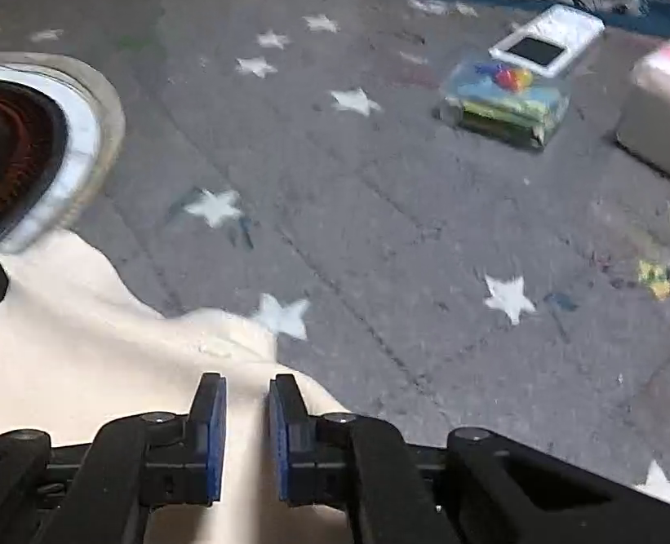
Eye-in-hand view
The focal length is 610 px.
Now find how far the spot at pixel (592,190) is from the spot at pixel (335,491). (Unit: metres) 0.241 metres
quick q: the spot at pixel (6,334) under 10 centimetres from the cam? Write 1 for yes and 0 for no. 0
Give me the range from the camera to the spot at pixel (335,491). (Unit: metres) 0.095 metres
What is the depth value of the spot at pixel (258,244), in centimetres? 23.7 centimetres
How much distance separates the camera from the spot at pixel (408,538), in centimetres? 6.4 centimetres
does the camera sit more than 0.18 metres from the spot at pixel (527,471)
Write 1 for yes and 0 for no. 0
